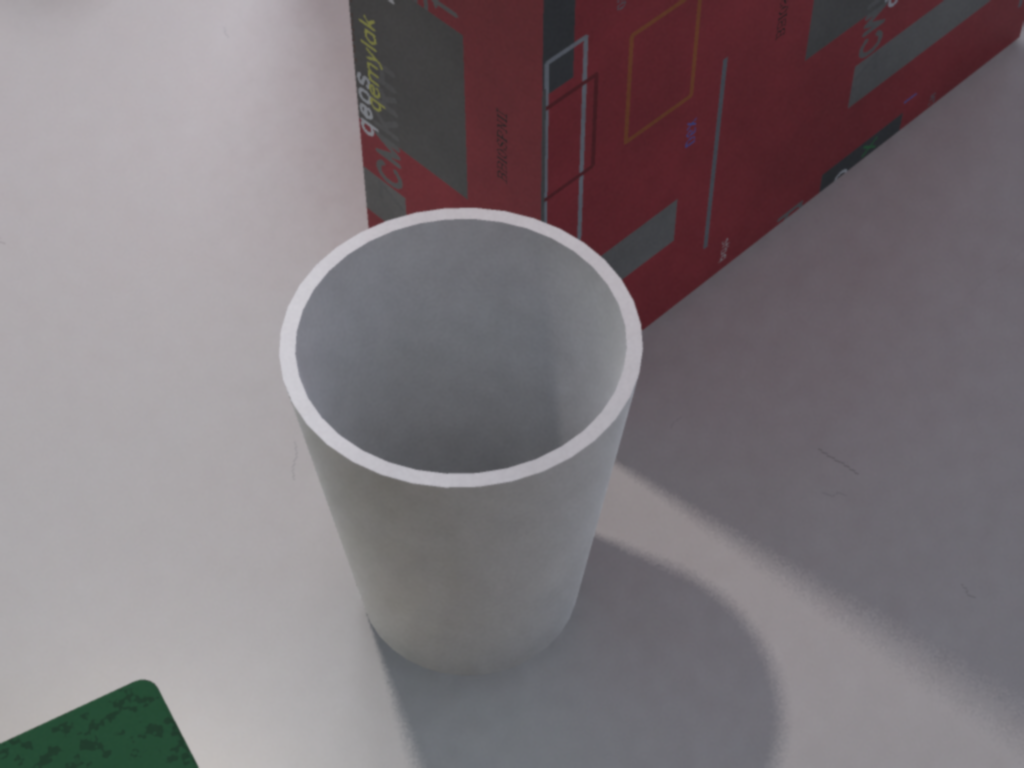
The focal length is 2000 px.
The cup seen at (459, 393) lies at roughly 43.3 cm from the camera.
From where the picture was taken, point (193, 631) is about 43.7 cm away.
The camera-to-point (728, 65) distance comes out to 44.3 cm.
